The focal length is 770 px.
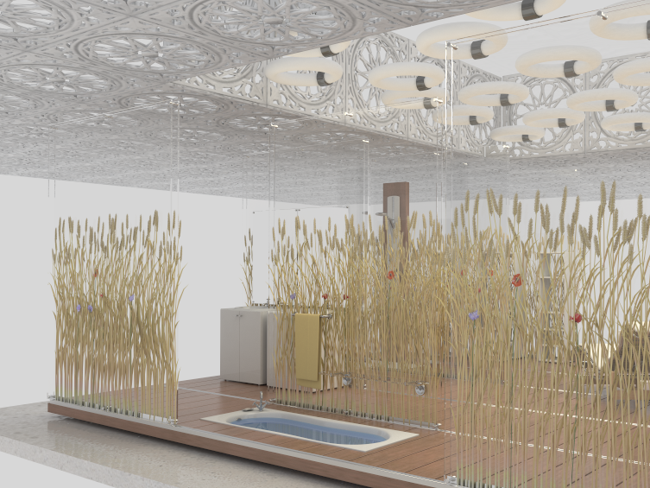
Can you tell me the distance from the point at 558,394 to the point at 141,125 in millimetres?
4015

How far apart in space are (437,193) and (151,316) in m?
2.51

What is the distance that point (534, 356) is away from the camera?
414 cm

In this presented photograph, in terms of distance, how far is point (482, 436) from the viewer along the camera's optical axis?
4.33 metres

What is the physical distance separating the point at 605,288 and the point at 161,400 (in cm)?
366

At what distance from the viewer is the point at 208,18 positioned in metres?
4.71

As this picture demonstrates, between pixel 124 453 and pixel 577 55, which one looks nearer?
pixel 577 55

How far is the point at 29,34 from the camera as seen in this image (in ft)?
16.5

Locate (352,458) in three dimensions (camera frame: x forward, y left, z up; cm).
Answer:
(508, -18, -143)

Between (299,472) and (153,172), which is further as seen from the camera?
(153,172)

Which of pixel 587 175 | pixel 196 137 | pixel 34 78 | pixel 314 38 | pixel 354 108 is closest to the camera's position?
pixel 587 175

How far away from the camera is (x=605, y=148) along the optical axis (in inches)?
155

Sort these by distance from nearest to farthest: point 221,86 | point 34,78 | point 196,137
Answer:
point 34,78 → point 221,86 → point 196,137

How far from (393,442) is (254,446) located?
1.01 meters

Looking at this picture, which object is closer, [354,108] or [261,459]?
[261,459]

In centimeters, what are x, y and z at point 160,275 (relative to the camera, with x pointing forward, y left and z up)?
(616, 133, -26)

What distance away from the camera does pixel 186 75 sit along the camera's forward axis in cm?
611

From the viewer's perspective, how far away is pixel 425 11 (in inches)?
181

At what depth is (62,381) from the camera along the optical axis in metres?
7.03

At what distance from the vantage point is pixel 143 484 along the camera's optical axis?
517cm

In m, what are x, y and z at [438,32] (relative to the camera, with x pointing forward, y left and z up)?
(5.82, -0.86, 1.59)

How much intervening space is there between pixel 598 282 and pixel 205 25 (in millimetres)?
2819

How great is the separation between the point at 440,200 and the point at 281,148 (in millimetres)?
1724
